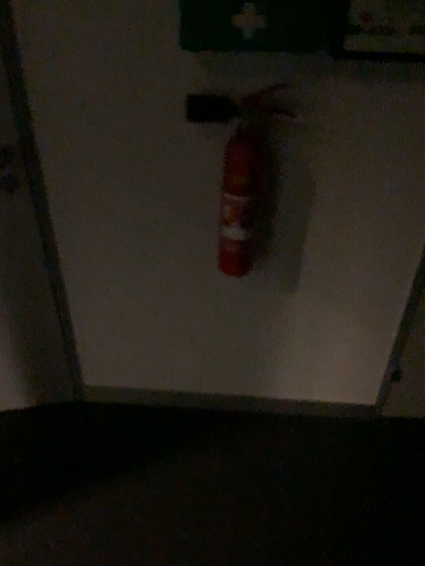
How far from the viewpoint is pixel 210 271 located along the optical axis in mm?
1553

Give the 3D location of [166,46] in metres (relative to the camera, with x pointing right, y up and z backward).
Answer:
(-0.11, 0.56, -1.17)

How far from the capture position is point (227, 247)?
4.57 ft

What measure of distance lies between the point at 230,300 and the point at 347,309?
0.40 meters

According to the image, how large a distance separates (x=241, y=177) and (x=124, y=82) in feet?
1.26

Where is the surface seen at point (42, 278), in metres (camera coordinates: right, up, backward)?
(-0.55, -0.01, -1.57)

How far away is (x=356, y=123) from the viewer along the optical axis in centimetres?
126

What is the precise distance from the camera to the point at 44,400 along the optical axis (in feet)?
6.12

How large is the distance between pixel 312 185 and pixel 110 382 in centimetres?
107

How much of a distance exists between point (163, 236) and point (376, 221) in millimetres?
638

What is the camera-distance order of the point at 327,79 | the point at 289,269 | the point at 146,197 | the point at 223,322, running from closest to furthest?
the point at 327,79 → the point at 146,197 → the point at 289,269 → the point at 223,322

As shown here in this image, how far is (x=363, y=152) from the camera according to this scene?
1301mm

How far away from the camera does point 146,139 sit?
1.31 m

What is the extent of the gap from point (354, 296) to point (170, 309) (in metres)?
0.62

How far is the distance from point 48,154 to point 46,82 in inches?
7.7

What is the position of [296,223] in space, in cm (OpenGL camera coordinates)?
(25, 16, -143)

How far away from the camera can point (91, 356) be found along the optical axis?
70.3 inches

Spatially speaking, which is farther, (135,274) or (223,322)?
(223,322)

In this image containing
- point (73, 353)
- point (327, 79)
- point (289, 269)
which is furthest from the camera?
point (73, 353)

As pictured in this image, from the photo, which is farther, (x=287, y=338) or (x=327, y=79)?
(x=287, y=338)

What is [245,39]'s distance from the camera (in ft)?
3.46

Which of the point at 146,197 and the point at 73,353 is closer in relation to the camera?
the point at 146,197

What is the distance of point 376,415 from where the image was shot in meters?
1.86
